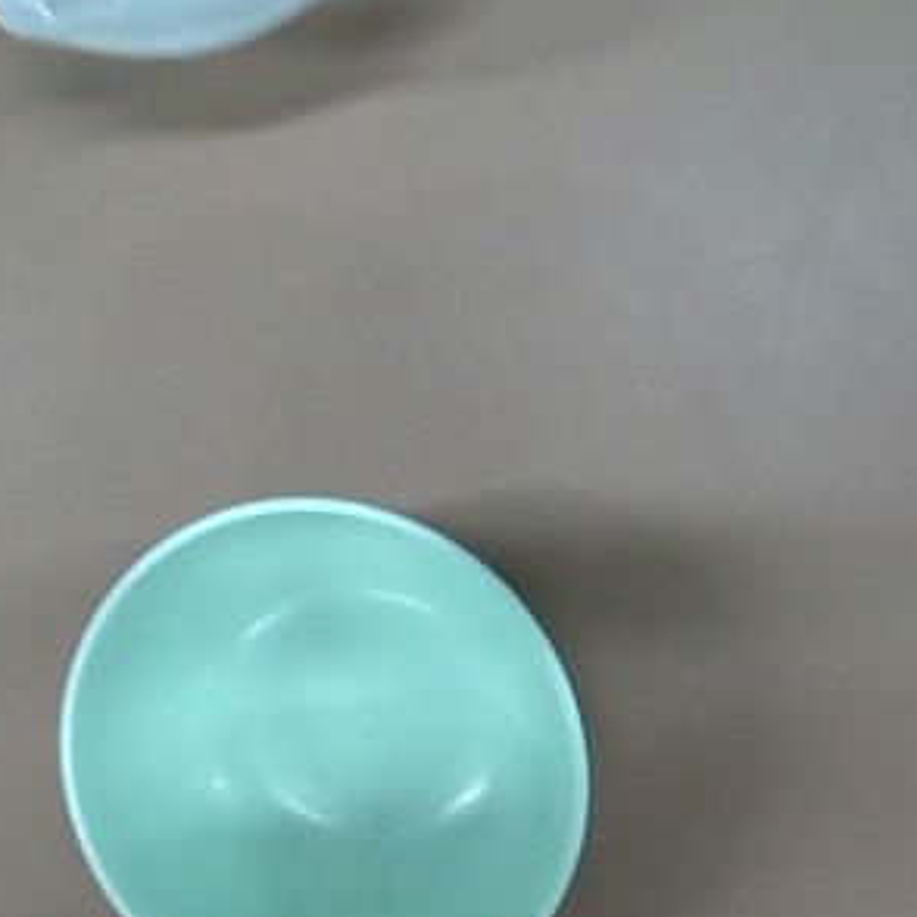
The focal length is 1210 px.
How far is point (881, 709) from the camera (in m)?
0.322
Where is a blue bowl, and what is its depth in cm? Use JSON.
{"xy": [325, 737], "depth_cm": 34.5}
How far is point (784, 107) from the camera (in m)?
0.298
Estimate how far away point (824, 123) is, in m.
0.297
